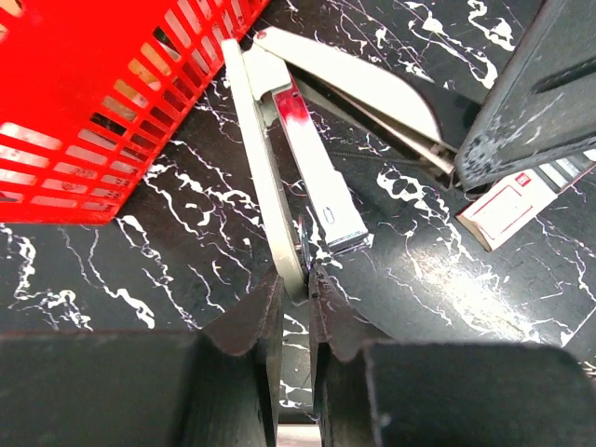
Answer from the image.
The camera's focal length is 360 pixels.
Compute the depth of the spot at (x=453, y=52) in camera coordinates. 0.334 m
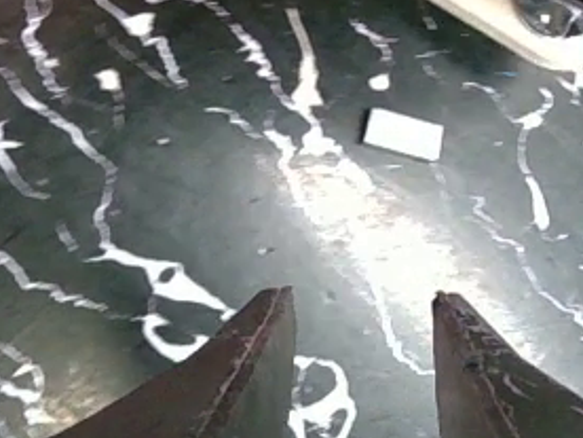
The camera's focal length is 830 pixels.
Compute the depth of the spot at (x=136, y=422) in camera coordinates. 0.089 m
